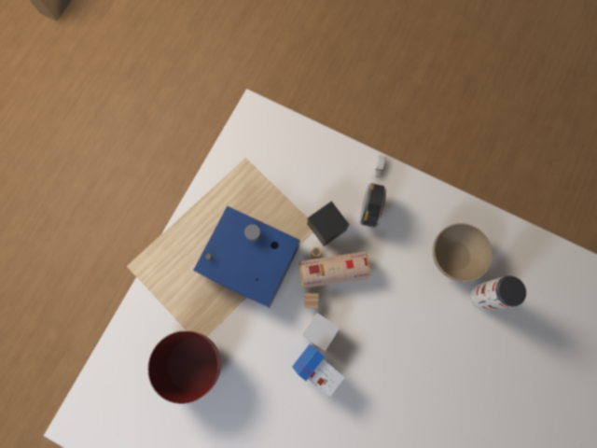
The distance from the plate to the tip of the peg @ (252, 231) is 2.5 centimeters.
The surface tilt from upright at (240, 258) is 90 degrees.
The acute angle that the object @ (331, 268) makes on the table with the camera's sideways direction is 9 degrees.
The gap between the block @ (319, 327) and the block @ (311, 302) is 1.1 centimeters.
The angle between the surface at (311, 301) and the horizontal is 0 degrees.
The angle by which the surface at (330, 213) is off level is 0 degrees.
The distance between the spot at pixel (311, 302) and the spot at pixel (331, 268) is 7.8 centimeters.
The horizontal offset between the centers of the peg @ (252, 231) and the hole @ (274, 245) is 4.5 centimeters.
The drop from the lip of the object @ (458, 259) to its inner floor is 4.5 centimeters.
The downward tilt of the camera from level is 77 degrees.
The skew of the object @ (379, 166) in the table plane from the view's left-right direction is 76 degrees.
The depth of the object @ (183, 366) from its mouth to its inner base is 8.8 centimeters.
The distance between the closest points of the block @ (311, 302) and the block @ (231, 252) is 5.0 centimeters.
